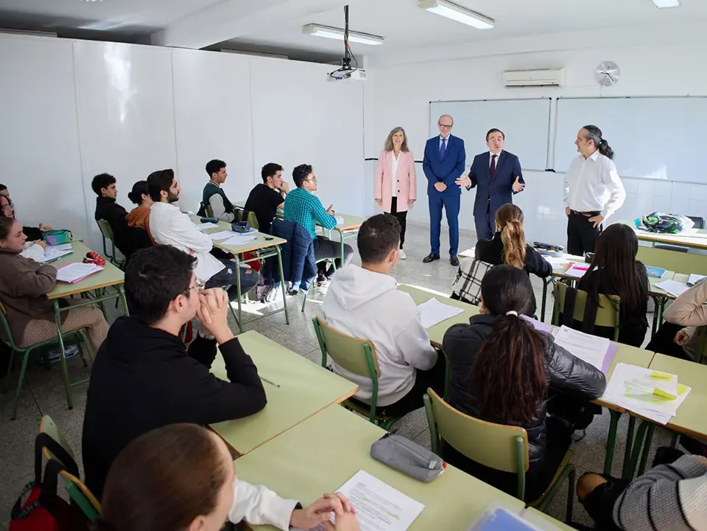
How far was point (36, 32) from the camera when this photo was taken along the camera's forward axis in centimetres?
572

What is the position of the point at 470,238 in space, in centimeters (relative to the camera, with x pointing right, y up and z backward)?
(177, 40, -778)

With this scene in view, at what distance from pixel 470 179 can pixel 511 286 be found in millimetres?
4487

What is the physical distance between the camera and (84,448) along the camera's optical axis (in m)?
1.58

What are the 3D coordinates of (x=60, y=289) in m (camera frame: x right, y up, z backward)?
(-1.80, -0.15, -3.23)

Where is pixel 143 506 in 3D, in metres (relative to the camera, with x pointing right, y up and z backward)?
(-0.37, -0.42, -0.92)

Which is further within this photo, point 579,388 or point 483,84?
point 483,84

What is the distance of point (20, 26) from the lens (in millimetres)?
5754

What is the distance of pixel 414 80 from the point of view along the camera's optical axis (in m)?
8.18

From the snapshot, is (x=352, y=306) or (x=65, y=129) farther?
(x=65, y=129)

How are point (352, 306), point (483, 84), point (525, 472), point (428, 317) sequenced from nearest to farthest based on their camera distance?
1. point (525, 472)
2. point (352, 306)
3. point (428, 317)
4. point (483, 84)

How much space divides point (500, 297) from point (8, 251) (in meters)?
2.84

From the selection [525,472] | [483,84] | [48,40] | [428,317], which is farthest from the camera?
[483,84]

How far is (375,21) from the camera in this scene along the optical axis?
18.9ft

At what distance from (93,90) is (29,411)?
396 cm

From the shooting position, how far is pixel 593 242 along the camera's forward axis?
4936mm

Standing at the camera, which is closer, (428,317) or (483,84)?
(428,317)

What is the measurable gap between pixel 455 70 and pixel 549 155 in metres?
1.92

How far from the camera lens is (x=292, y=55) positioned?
8.31m

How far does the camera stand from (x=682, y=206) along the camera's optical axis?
584 centimetres

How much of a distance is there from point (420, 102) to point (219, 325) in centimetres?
711

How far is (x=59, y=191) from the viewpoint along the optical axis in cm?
578

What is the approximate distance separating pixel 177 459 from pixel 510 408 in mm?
1144
